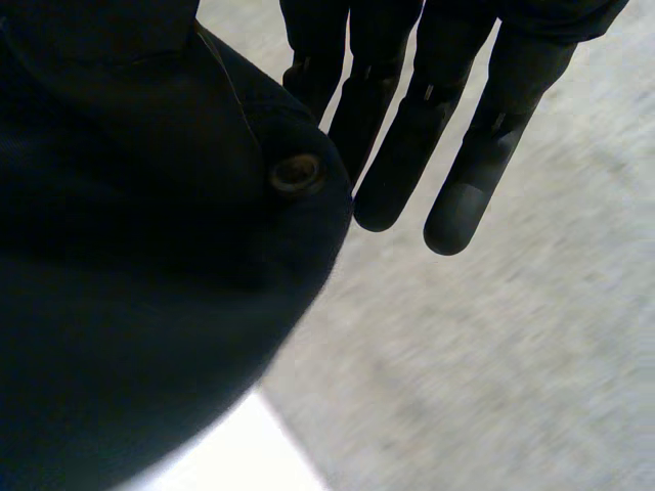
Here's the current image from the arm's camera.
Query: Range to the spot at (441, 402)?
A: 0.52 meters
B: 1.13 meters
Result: A
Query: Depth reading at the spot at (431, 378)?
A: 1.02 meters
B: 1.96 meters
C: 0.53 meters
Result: C
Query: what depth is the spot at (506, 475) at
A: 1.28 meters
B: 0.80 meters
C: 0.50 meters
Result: C
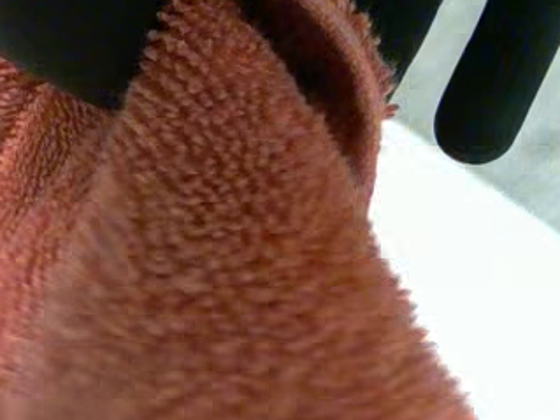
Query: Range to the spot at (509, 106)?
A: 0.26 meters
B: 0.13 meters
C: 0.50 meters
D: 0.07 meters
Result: B
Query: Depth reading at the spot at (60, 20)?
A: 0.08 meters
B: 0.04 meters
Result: A
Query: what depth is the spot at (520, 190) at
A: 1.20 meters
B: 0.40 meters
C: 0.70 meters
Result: C
